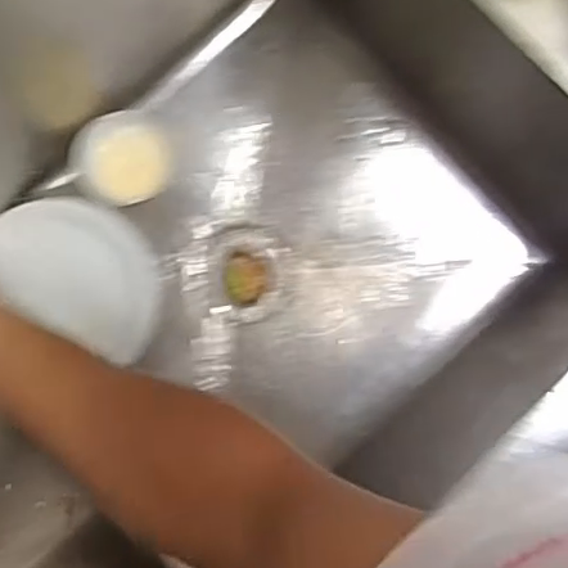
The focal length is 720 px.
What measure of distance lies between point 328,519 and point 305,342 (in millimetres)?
556

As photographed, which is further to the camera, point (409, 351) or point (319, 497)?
point (409, 351)

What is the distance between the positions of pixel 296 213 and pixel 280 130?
4.16 inches

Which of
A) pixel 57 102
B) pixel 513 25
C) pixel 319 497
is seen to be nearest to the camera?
pixel 319 497

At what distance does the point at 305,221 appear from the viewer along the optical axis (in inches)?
35.35

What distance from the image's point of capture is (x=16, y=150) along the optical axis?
2.760 ft

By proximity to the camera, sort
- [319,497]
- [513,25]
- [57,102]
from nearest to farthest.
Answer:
[319,497] → [513,25] → [57,102]

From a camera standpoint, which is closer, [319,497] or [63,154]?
[319,497]

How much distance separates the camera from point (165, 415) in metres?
0.41

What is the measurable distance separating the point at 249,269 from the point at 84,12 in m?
0.35

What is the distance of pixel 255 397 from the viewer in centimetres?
89.1

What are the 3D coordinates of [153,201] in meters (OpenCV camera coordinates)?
(-0.155, -0.102, 0.882)

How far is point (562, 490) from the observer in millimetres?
277

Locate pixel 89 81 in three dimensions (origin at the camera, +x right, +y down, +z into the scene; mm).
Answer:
(-225, -238, 846)

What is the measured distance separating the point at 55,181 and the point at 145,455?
54.6 centimetres

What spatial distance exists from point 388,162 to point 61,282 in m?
0.41

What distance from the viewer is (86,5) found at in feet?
2.59

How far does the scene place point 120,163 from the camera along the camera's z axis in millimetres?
866

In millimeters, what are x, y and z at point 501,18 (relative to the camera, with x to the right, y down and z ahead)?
(170, -206, 533)

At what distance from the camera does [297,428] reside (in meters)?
0.88

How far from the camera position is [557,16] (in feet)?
1.67

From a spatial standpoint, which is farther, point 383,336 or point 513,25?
point 383,336

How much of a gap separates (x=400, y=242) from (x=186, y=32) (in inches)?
14.22
